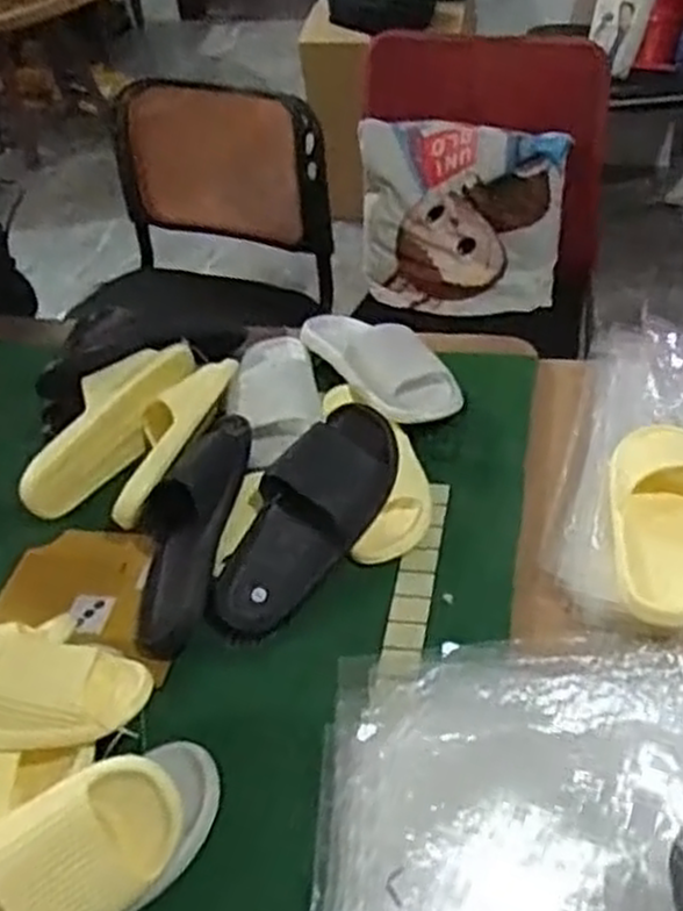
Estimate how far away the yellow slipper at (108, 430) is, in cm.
98.9
